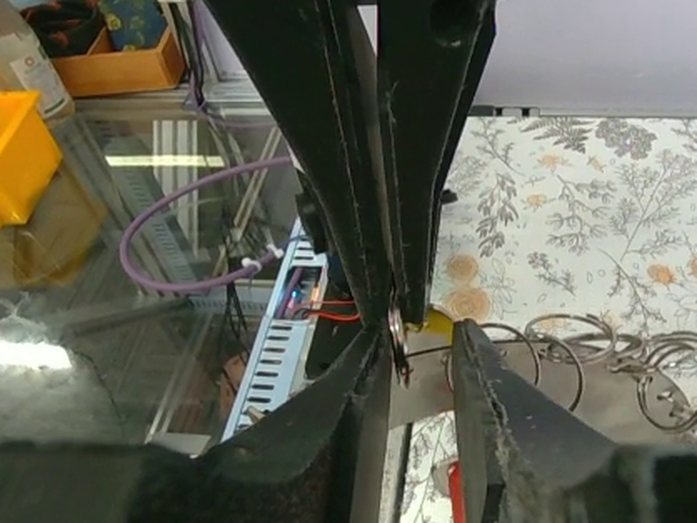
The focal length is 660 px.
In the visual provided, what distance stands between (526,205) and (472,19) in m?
0.50

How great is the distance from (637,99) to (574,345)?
14.38 inches

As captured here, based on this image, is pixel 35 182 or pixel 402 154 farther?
pixel 35 182

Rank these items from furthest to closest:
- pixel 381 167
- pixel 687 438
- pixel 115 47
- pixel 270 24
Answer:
pixel 115 47
pixel 687 438
pixel 381 167
pixel 270 24

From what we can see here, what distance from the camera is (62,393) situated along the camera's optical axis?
0.53 metres

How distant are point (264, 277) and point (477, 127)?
0.27 metres

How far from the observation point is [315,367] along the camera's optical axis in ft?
1.64

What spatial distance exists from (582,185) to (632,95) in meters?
0.19

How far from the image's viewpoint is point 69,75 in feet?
2.57

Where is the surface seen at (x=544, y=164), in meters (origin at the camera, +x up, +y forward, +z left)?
(0.095, 0.617, -0.191)

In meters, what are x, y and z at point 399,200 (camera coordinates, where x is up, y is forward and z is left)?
(0.012, 0.129, -0.010)

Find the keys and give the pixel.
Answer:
(399, 343)

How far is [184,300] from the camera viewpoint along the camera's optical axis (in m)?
0.58

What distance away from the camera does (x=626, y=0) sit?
0.62 metres

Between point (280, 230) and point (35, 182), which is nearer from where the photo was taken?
point (280, 230)

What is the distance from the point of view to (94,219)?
666 mm

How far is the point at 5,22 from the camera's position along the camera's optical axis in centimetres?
69.8

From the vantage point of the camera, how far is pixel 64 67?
77.4 cm
